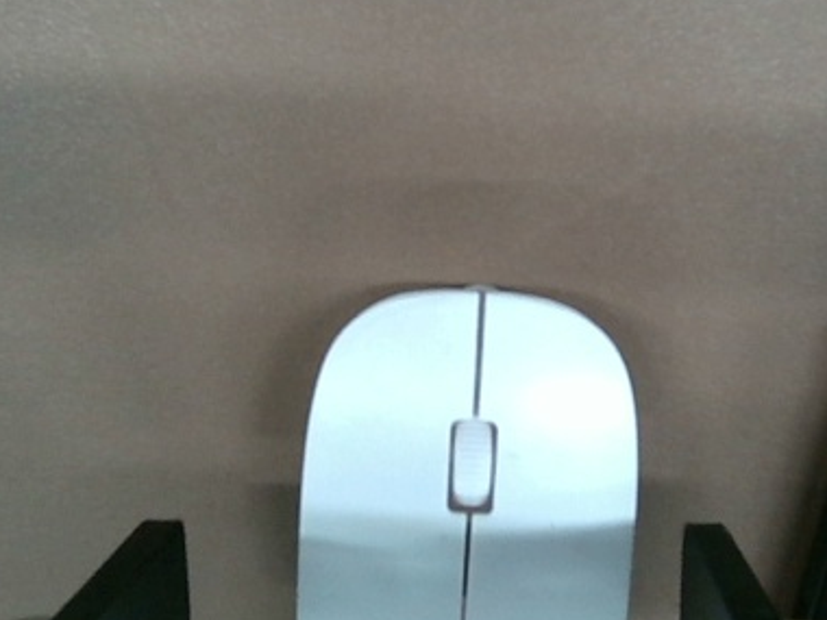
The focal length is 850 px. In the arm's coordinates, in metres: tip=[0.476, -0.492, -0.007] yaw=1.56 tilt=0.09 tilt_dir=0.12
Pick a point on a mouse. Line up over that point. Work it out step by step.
Mouse: pixel (468, 507)
Spot straight below the gripper: (434, 576)
Offset right in the image ≈ 0.008 m
Offset up in the image ≈ 0.027 m
Image right, in the arm's axes = (cos(yaw), sin(yaw)) = (cos(1.56), sin(1.56)) = (0.011, 1.000)
Image up, in the arm's axes = (-sin(yaw), cos(yaw)) = (-1.000, 0.011)
Move = offset right · image right + offset up · image up = 0.008 · (0.011, 1.000) + 0.027 · (-1.000, 0.011) = (-0.027, 0.008) m
Goal = tip + move = (0.476, -0.492) + (-0.027, 0.008) = (0.449, -0.484) m
Distance to move = √((-0.027)² + 0.008²) = 0.028 m
Lined up already (within 0.02 m)? 0.028 ≥ 0.02, so no
